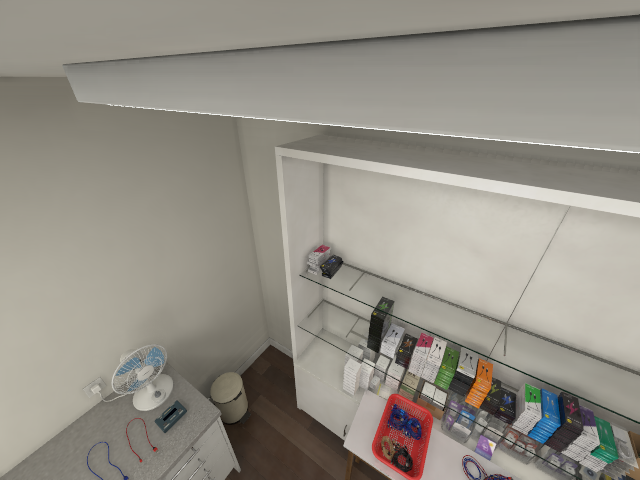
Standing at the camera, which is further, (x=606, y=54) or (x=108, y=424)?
(x=108, y=424)

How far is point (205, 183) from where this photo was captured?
5.493ft

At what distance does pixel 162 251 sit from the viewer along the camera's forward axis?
156.4 centimetres

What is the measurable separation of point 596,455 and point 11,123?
2.615 meters

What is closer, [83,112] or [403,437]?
[83,112]

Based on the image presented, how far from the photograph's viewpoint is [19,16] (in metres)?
0.074

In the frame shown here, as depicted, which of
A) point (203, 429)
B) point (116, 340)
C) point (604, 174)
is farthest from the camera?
point (116, 340)

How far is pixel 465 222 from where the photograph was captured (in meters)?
1.196

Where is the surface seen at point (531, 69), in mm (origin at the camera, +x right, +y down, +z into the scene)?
(70, -56, 87)

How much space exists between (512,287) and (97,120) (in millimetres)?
2008

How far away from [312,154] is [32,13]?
1.049m

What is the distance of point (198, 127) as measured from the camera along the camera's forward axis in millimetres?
1532

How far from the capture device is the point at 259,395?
2.419 meters

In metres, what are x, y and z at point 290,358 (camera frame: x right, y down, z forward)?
(-0.309, 1.243, 2.742)

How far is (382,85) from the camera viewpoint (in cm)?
11.3

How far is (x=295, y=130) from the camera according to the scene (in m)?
1.510

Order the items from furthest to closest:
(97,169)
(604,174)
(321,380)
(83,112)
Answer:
1. (321,380)
2. (97,169)
3. (83,112)
4. (604,174)

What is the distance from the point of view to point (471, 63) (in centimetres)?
9.4

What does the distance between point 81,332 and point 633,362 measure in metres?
2.511

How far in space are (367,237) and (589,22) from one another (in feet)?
4.830

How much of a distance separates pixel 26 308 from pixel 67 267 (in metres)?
0.212

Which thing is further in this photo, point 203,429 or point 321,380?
point 321,380

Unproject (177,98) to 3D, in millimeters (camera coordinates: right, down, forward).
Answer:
(-105, -104, 192)
